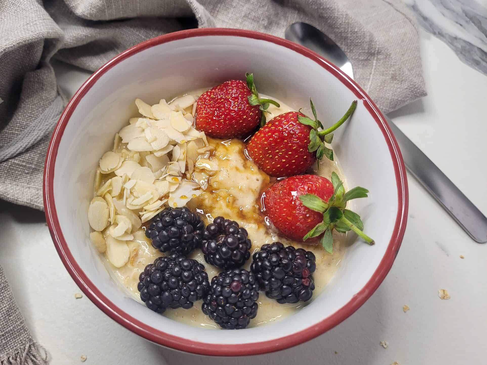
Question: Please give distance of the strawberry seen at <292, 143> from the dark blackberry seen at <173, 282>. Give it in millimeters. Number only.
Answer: 80

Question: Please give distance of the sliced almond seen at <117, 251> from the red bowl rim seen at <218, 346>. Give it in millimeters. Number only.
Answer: 67

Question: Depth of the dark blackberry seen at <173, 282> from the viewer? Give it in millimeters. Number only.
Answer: 231

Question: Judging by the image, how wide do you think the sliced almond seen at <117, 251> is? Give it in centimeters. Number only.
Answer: 1.0

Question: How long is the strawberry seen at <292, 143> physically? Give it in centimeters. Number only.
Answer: 5.2

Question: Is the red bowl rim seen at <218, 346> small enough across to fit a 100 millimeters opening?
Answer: no

